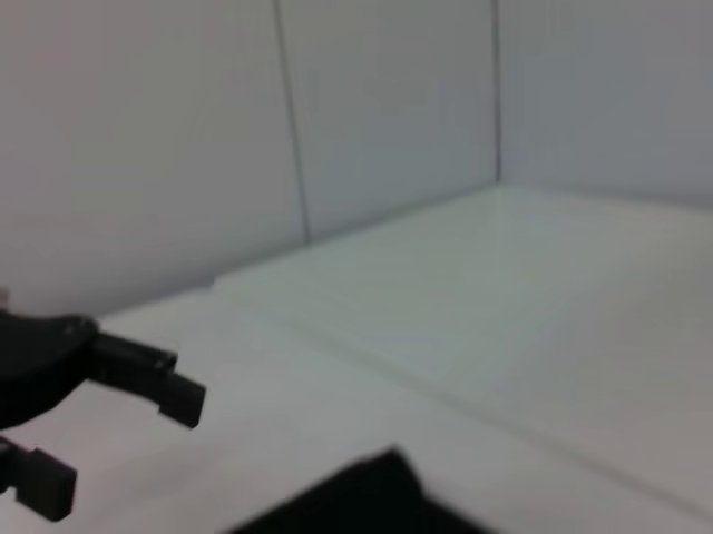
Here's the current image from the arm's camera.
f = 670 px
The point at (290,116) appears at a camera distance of 88 centimeters.
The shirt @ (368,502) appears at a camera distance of 42 centimeters.
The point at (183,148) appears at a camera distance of 81 centimeters.
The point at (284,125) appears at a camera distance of 88 centimeters.
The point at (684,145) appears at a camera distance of 89 centimeters.
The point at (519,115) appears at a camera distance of 106 centimeters.
